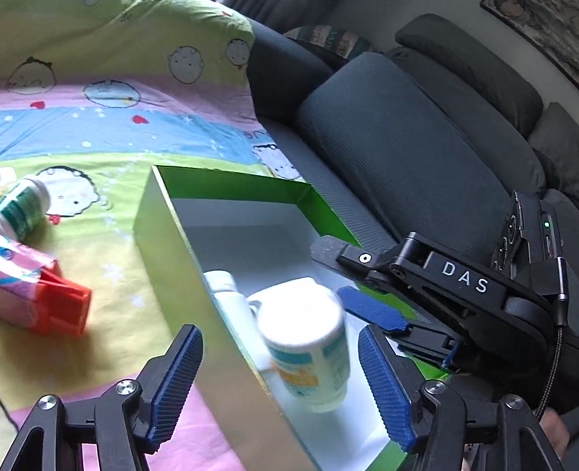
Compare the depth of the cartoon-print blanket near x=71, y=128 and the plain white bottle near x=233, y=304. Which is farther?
the cartoon-print blanket

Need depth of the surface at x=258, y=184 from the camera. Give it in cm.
29.7cm

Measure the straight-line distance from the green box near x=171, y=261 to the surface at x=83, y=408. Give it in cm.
12.9cm

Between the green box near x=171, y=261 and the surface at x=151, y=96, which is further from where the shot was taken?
the surface at x=151, y=96

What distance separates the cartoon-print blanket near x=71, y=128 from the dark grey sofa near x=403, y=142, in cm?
68.6cm

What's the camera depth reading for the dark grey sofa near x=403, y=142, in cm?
66.7cm

